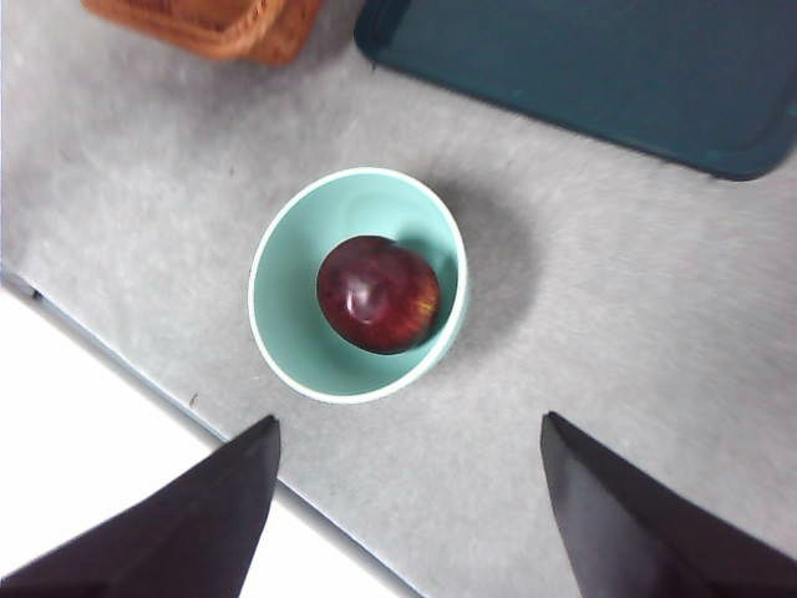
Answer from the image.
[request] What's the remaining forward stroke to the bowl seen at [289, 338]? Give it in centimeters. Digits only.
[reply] 17.2
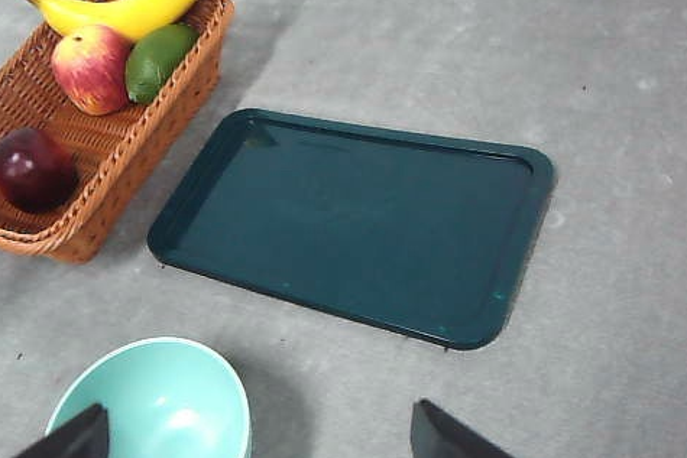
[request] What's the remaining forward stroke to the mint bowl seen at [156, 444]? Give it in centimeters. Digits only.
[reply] 23.5
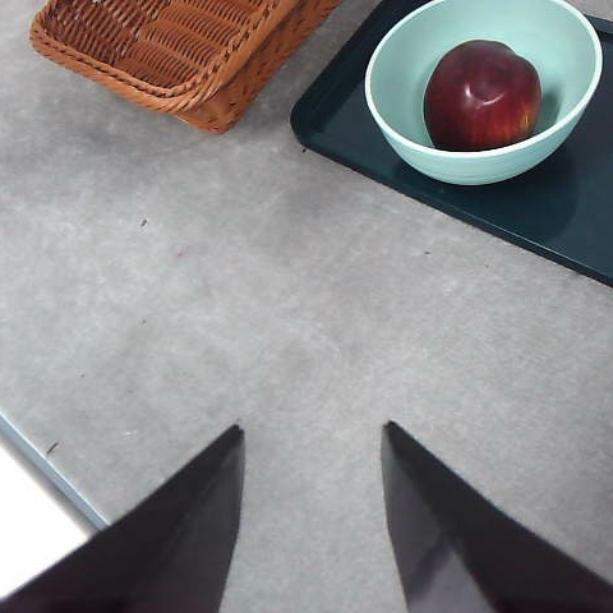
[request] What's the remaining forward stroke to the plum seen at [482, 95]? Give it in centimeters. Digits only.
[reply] 21.5
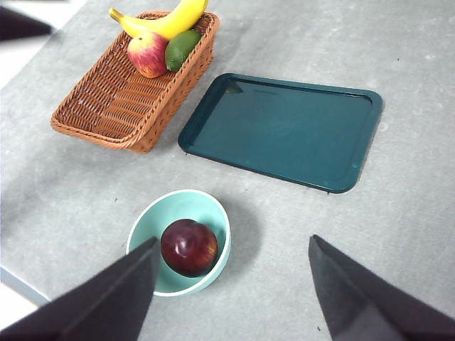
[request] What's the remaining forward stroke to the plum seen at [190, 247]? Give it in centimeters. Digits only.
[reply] 18.1
